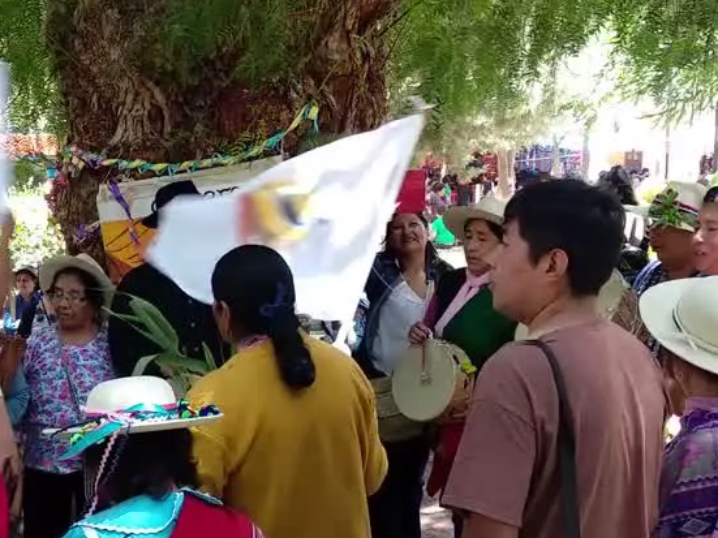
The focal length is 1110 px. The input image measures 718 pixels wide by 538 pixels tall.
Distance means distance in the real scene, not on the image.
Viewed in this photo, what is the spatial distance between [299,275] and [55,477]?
206 centimetres

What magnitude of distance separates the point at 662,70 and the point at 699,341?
1406 millimetres

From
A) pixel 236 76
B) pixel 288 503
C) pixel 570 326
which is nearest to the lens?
pixel 570 326

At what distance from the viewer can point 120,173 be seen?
4.49 metres

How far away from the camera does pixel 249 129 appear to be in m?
4.39

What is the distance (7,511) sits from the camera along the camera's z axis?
79.0 inches

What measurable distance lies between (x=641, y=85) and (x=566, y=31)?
542mm

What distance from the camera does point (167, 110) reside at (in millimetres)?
4387

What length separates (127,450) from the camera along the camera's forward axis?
2.39 metres

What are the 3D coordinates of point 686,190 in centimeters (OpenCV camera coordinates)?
(156, -38, 566)

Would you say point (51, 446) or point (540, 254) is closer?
point (540, 254)

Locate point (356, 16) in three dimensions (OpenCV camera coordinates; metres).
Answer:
(-0.02, -1.00, 4.47)

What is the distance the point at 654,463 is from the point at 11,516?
149 centimetres

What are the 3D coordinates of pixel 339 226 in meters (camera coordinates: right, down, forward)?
(-0.07, -0.14, 3.58)

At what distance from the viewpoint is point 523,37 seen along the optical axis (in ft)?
16.0

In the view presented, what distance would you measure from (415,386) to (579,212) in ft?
8.72

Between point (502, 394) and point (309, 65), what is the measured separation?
2.26 metres

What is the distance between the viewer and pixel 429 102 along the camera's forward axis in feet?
19.5

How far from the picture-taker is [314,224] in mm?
3543

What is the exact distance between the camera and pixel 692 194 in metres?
5.63

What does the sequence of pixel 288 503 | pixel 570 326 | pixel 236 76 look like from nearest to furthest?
pixel 570 326 < pixel 288 503 < pixel 236 76

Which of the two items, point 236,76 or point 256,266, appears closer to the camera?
point 256,266

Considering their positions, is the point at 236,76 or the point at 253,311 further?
the point at 236,76
